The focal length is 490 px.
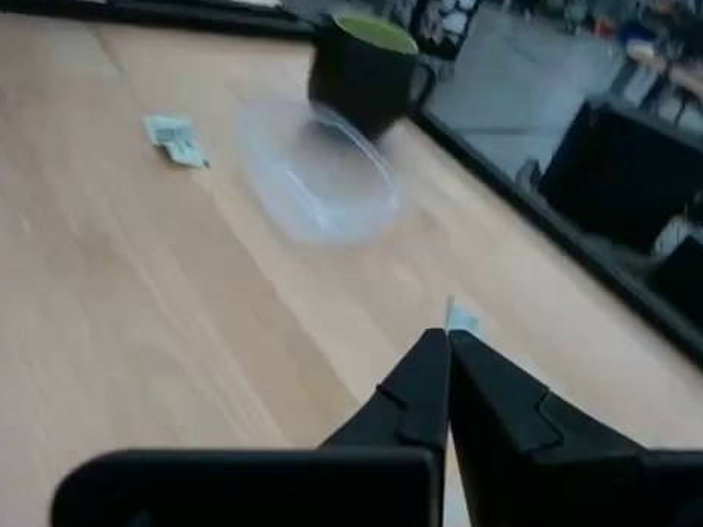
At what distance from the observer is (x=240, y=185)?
15.50 inches

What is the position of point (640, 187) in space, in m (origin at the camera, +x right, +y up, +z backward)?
(0.850, 0.225, -1.362)

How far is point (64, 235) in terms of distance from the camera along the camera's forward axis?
30.5 cm

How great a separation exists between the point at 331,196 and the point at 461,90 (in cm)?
320.9

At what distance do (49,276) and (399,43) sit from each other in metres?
0.363

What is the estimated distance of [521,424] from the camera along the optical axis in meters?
0.062

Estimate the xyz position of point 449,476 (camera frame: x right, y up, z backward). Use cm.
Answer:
(5.3, -11.4, -25.8)

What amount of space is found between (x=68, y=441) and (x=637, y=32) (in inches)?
125.04

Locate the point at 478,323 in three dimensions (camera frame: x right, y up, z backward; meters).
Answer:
(0.094, -0.044, -0.356)

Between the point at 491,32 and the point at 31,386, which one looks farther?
the point at 491,32

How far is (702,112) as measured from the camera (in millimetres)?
1953

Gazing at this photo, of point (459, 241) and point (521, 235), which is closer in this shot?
point (459, 241)

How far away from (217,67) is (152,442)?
0.427m

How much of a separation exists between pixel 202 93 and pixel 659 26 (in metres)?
2.837

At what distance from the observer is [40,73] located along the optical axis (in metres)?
0.425

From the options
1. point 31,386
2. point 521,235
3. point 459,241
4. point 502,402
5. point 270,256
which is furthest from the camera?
point 521,235

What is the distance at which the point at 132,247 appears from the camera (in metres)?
0.314

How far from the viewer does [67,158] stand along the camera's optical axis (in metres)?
0.358

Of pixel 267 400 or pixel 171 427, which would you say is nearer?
pixel 171 427

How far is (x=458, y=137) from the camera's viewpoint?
56.9cm

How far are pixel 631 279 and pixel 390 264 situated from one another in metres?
0.257

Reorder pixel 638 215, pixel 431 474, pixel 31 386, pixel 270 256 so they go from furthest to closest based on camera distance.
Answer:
1. pixel 638 215
2. pixel 270 256
3. pixel 31 386
4. pixel 431 474

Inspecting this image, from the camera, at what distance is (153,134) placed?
0.403m
